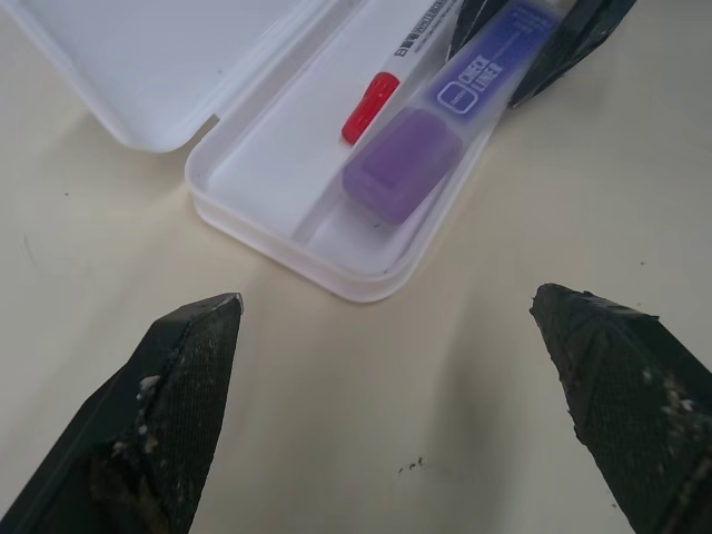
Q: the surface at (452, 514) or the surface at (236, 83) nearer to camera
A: surface at (452, 514)
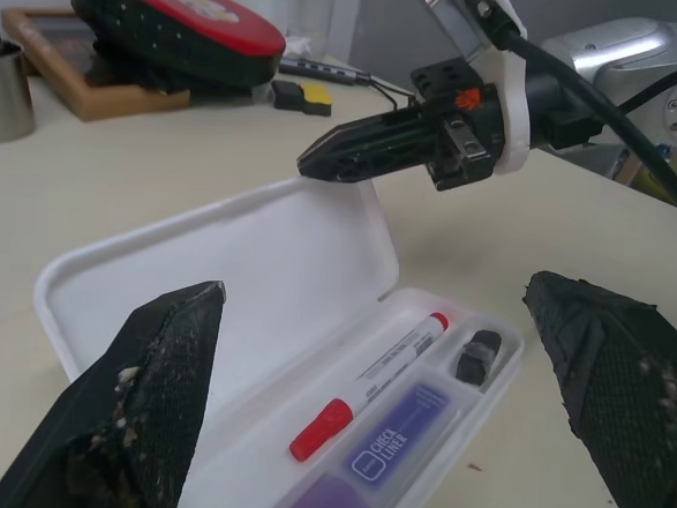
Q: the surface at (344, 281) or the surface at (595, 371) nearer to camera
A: surface at (595, 371)
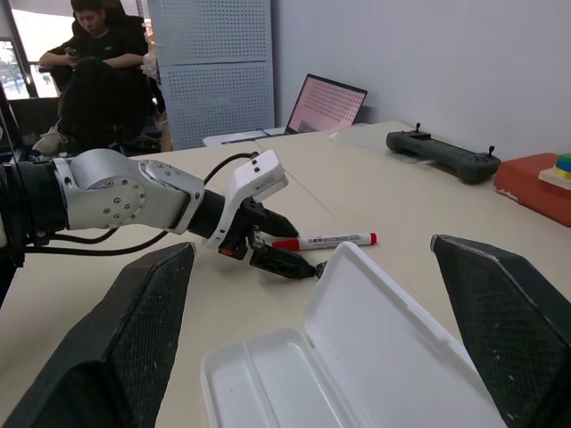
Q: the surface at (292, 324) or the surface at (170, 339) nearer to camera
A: surface at (170, 339)
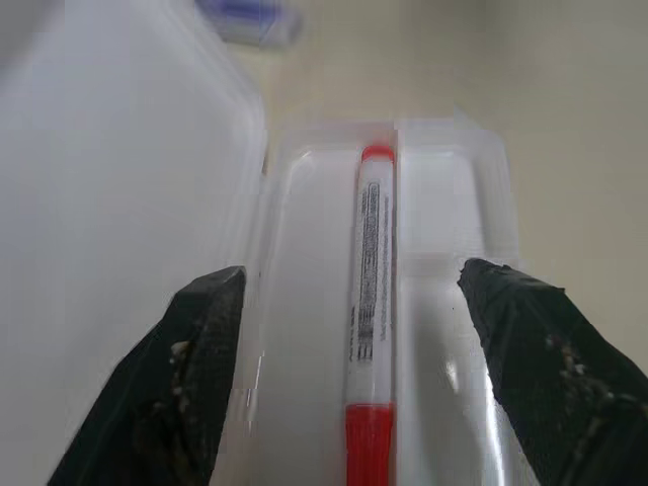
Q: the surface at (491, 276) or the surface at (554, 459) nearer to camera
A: surface at (554, 459)
